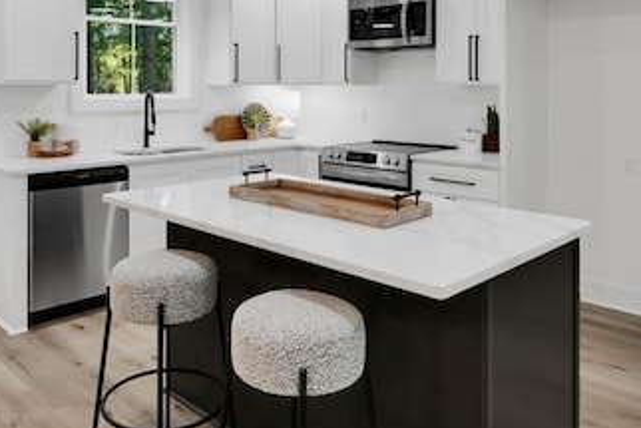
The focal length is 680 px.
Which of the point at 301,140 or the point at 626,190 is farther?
the point at 301,140

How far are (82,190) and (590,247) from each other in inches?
126

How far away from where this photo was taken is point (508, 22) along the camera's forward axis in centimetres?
412

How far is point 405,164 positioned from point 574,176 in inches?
41.6

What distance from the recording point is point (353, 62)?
5.31 meters

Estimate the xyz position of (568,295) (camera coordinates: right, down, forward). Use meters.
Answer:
(0.80, 0.26, 2.34)

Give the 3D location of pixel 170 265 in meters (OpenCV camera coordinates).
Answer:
(-0.52, 0.17, 2.29)

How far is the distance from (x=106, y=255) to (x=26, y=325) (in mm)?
633

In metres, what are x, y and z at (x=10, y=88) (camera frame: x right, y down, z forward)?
(-1.98, -0.80, 4.10)

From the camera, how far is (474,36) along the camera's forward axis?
14.8ft

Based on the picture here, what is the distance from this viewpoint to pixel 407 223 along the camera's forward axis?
2236 millimetres

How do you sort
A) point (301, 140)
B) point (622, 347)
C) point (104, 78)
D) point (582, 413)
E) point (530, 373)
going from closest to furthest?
point (530, 373), point (582, 413), point (622, 347), point (104, 78), point (301, 140)

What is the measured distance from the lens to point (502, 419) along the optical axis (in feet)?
6.44

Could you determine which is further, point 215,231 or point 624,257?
point 624,257

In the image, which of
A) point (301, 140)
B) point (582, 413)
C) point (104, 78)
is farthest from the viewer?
point (301, 140)

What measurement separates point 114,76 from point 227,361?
2945 mm

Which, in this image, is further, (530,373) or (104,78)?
(104,78)

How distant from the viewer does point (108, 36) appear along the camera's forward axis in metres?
4.69

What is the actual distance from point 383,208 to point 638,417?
5.09 feet

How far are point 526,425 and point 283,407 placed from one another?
2.72ft

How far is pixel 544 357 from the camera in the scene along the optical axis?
220 centimetres

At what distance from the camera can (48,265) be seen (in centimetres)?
386

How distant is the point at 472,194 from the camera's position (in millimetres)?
4366
